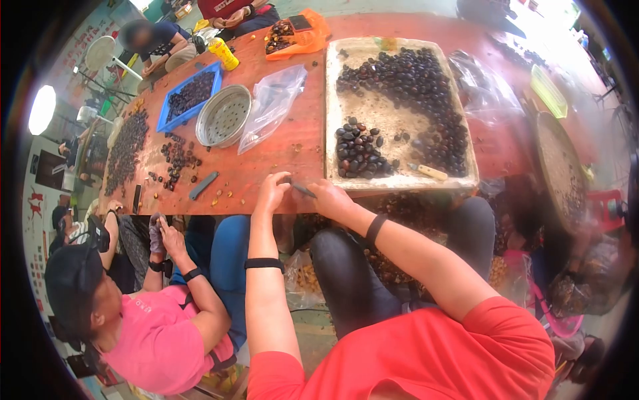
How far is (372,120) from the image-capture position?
22.46 inches

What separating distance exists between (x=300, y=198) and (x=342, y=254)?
21.4cm

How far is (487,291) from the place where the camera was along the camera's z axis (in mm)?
217

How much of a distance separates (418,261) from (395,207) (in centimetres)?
59.5

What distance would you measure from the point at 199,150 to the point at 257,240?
485 mm

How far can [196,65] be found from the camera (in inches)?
29.97

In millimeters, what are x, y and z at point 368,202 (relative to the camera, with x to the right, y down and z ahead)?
(165, 2, 941)

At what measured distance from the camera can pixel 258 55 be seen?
686 millimetres

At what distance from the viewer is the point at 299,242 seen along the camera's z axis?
95.0 cm

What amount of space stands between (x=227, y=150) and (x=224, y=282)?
16.56 inches

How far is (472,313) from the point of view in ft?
0.635

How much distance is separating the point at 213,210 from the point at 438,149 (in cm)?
71.3

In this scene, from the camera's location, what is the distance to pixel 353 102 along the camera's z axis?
22.94 inches

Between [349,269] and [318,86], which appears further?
[318,86]

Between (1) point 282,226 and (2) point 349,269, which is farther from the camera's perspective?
(1) point 282,226

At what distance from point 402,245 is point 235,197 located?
1.605ft

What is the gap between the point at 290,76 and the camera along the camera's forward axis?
1.955 ft

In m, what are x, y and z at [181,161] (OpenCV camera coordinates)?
(-0.596, -0.159, 0.633)

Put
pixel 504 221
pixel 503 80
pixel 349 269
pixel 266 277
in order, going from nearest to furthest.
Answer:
pixel 266 277 < pixel 349 269 < pixel 503 80 < pixel 504 221

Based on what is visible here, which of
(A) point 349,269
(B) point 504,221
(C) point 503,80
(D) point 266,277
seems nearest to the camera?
(D) point 266,277

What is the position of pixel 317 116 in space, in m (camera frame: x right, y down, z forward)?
(-0.046, -0.258, 0.579)

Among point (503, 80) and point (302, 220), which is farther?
point (302, 220)

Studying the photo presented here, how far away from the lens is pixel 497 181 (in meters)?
0.774
